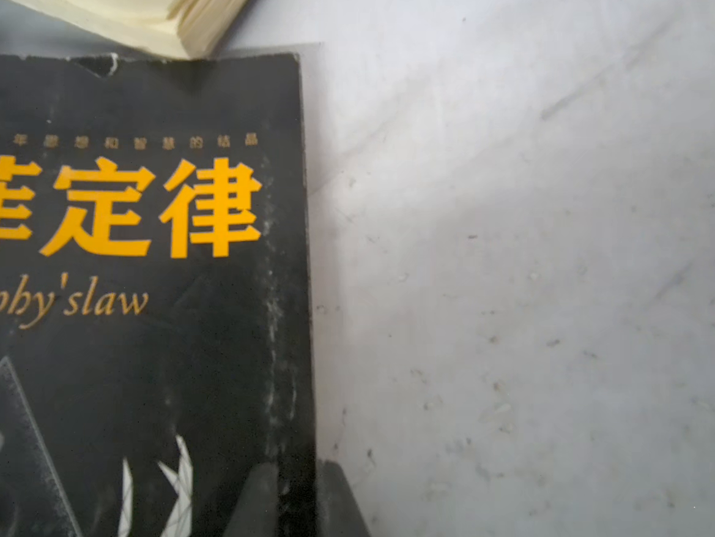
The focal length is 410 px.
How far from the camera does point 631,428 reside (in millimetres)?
112

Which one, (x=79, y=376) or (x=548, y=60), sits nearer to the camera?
(x=79, y=376)

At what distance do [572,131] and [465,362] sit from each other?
0.226 ft

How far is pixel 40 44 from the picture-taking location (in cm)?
14.9

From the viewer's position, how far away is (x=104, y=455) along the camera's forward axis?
0.093 m

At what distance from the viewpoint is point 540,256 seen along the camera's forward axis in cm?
12.1

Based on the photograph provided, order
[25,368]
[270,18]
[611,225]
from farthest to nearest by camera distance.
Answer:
[270,18], [611,225], [25,368]

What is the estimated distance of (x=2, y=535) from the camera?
83 millimetres

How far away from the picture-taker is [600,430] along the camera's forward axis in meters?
0.112

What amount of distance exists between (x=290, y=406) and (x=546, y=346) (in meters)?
0.067

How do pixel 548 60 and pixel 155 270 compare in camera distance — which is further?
pixel 548 60

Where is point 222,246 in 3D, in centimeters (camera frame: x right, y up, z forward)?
(-3.9, 0.6, 11.4)

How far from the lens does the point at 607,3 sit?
0.134 metres

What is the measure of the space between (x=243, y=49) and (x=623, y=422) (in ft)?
0.500

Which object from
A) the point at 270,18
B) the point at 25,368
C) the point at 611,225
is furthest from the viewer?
the point at 270,18

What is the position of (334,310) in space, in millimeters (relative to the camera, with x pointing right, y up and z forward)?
(-8, -11, 122)

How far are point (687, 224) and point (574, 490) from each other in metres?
0.069

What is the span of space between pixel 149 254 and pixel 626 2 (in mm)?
156

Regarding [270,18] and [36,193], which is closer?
[36,193]

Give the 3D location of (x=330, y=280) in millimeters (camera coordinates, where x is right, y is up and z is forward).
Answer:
(-9, -3, 123)

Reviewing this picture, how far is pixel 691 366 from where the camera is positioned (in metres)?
0.114

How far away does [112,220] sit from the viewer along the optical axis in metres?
0.108
